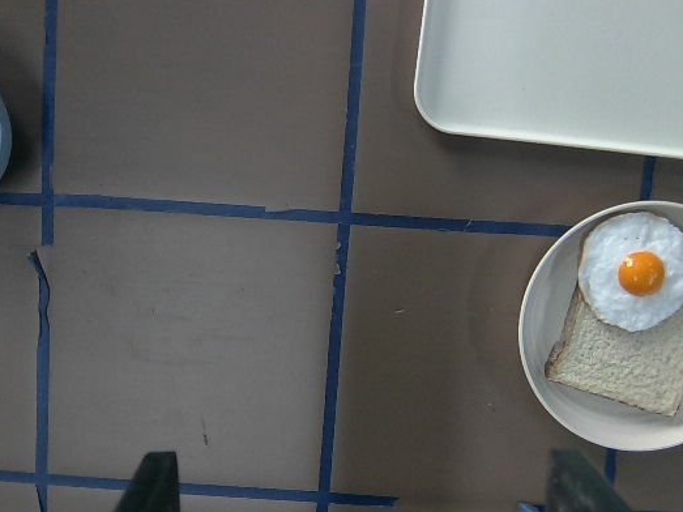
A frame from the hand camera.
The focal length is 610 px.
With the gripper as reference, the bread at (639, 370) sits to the right.
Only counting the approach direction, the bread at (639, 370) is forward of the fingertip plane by 31.6 cm.
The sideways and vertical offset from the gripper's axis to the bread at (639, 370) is 24.7 cm to the right and 7.5 cm down.
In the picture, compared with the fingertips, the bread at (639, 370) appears higher.
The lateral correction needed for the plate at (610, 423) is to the right.
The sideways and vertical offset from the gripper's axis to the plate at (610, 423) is 22.7 cm to the right and 12.0 cm down.
